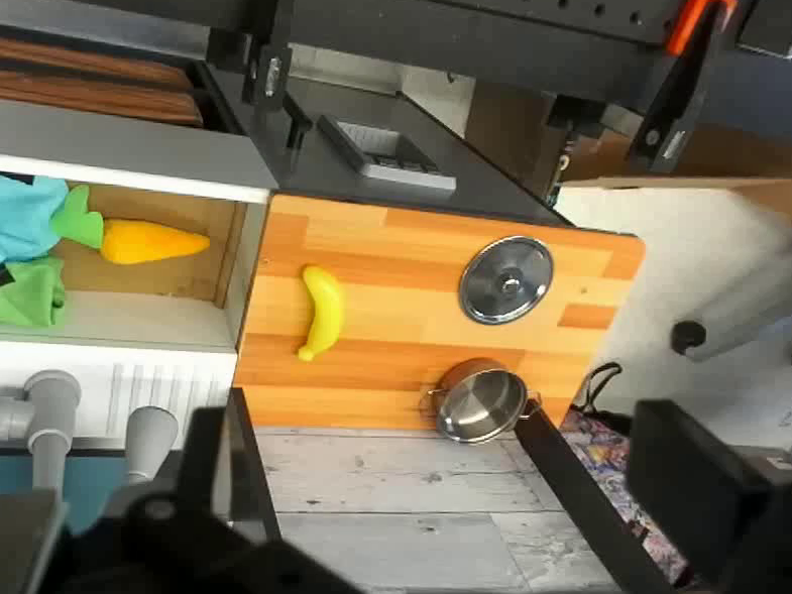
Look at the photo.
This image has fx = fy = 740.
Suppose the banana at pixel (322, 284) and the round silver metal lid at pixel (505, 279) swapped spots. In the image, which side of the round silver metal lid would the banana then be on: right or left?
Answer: Right.
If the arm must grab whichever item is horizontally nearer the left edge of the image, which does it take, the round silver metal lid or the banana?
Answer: The banana.
